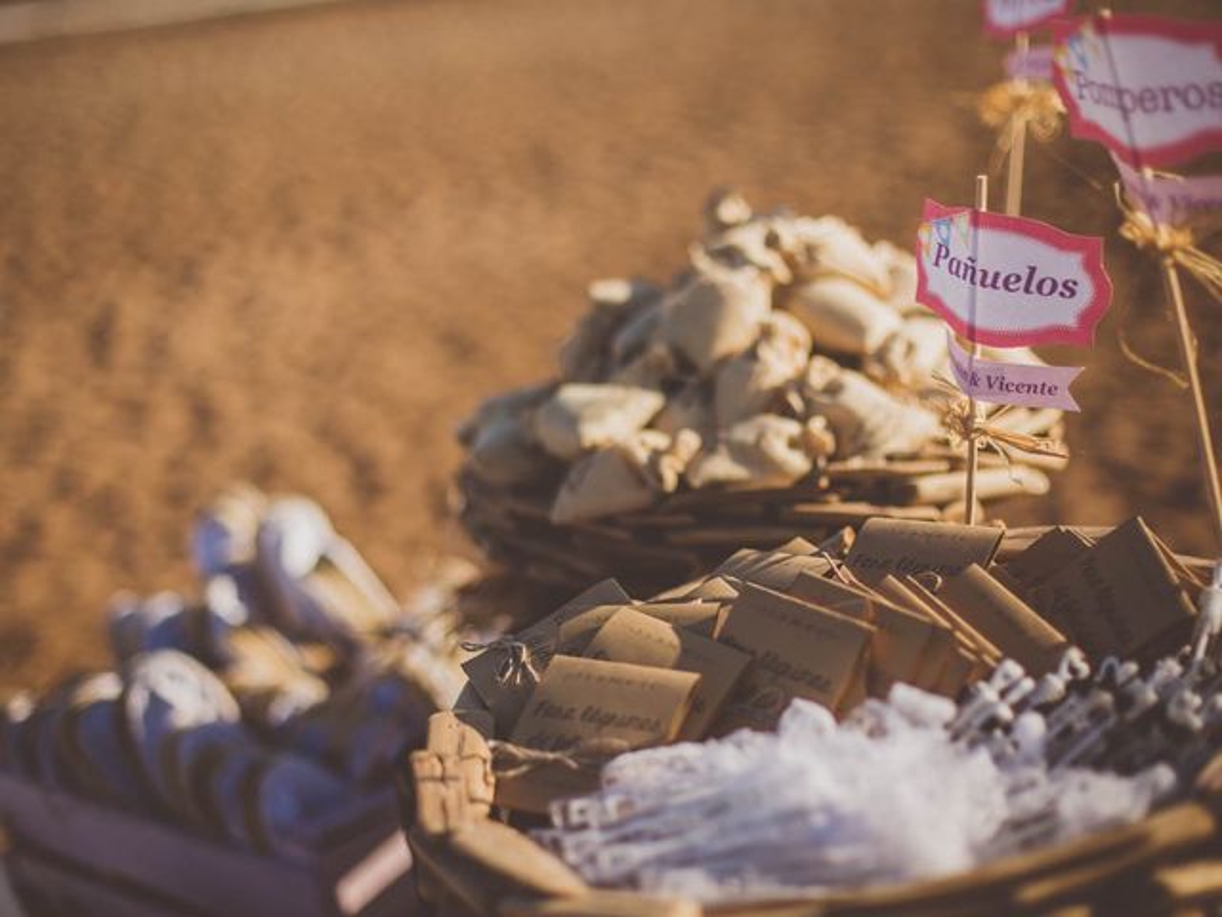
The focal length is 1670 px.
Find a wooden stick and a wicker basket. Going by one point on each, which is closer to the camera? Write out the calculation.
Wooden stick: at (970, 402), depth ≈ 87.8 cm
Wicker basket: at (722, 518), depth ≈ 101.0 cm
Comparison: 87.8 < 101.0
Answer: wooden stick
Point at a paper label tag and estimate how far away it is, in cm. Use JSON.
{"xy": [1011, 277], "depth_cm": 85.1}
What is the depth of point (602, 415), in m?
1.049
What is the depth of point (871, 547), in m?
0.872
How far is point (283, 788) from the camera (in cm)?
107.5
